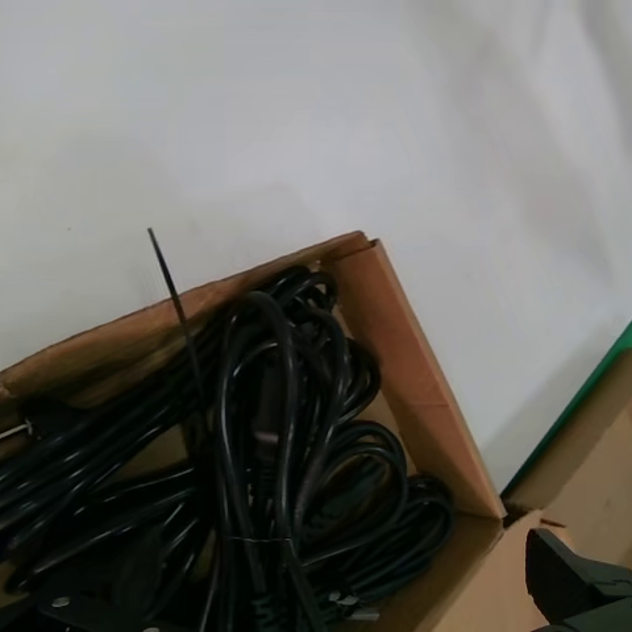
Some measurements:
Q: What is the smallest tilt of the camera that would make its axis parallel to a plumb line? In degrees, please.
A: Approx. 34°.
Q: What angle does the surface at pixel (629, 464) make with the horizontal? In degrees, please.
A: Approx. 1°.
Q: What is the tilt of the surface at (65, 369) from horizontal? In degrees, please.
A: Approx. 70°.
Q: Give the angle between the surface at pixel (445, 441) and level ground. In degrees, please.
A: Approx. 88°.
